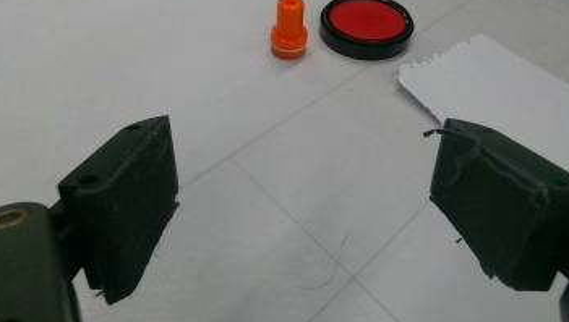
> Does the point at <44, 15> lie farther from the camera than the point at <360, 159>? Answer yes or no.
yes
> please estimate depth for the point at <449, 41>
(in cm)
about 26.8 cm
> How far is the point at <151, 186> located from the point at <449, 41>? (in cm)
about 25.8 cm
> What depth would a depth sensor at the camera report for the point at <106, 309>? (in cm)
about 14.4 cm
